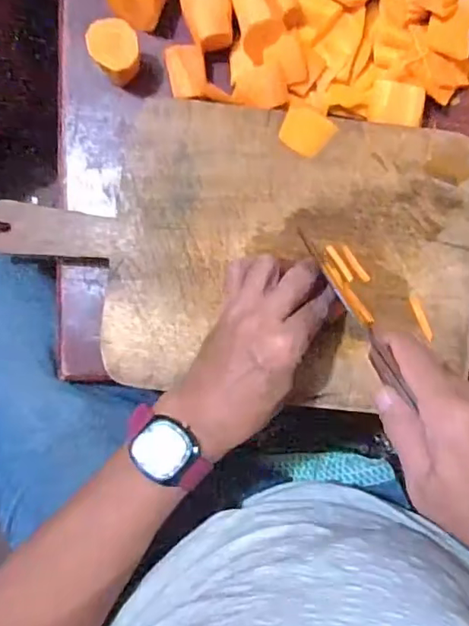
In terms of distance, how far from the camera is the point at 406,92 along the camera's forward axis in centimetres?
42.8

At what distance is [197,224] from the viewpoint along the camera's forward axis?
1.431 ft

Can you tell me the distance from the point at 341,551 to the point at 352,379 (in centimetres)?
13.8

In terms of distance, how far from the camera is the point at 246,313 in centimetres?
37.0

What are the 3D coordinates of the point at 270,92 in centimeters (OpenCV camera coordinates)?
(3.5, -18.5, 44.5)

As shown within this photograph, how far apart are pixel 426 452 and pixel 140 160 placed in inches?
12.04

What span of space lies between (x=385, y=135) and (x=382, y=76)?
5.1 cm

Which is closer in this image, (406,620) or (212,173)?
(406,620)

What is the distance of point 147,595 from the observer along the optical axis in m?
0.360

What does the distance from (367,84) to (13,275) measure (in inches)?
13.47

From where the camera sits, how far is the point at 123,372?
1.436 feet

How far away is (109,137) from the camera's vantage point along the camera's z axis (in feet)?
1.545

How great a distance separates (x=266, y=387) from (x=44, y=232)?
0.225 meters

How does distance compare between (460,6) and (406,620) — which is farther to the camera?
(460,6)

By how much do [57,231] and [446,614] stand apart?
14.90 inches

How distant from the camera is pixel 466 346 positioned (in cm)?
41.6

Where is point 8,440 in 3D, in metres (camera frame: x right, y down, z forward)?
(-0.174, 0.100, 0.460)

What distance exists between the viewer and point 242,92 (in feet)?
1.471

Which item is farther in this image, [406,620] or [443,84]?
[443,84]

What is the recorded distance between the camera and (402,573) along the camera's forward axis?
0.308 metres

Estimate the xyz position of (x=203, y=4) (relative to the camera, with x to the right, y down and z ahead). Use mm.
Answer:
(-20, -249, 433)
